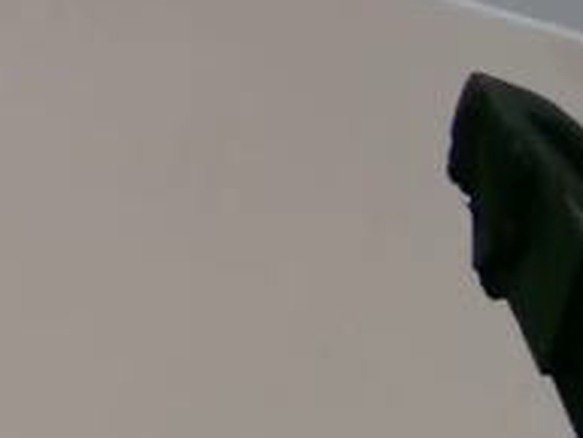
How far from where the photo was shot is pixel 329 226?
1.611ft

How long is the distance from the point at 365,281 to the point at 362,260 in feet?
0.043

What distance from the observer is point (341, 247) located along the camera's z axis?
0.484 metres

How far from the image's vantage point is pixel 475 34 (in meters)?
0.694

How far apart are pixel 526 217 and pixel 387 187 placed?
41.6cm

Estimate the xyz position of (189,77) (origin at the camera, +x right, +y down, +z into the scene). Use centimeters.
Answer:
(-5.4, -7.5, 53.5)

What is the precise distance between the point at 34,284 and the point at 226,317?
0.264 feet

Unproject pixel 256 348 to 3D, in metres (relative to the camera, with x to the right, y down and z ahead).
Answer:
(-0.016, 0.052, 0.417)

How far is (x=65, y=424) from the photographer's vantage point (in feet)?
1.162

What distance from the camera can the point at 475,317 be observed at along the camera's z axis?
1.590ft

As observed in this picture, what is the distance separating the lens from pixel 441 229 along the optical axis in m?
0.524

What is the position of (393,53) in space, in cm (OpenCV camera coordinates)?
(5.9, -10.2, 63.9)

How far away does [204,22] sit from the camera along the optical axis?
584 millimetres

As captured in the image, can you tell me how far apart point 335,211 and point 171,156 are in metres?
0.082

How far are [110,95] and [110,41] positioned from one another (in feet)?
0.166

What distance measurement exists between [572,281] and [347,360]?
33.2 cm

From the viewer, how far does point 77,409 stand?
0.361 meters

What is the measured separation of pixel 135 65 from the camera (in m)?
0.526
